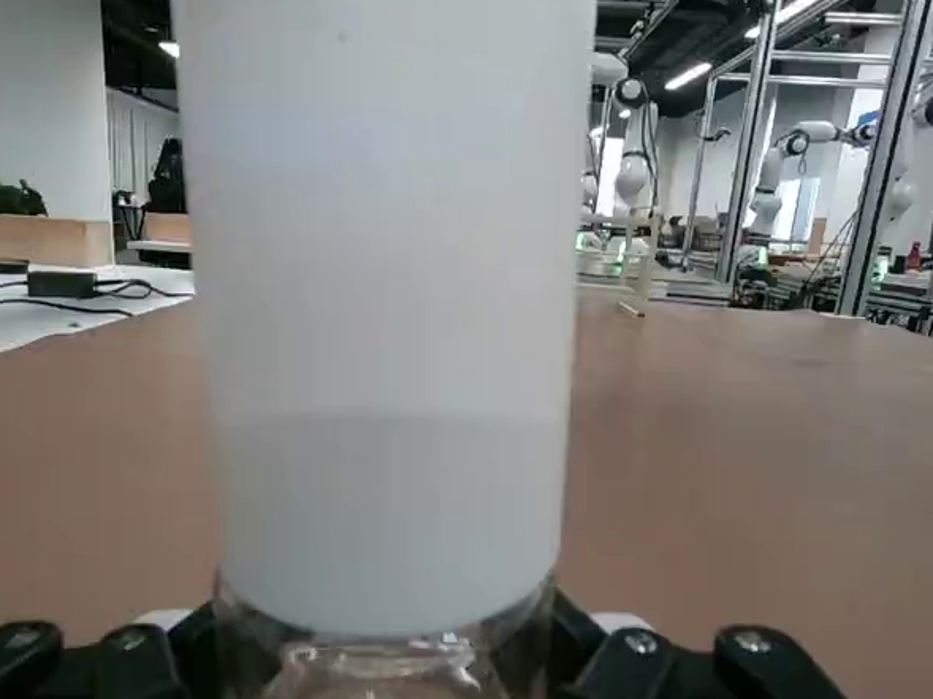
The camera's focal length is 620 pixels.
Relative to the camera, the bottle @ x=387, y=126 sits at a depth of 7.4 cm.
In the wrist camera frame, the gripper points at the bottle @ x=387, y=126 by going up.
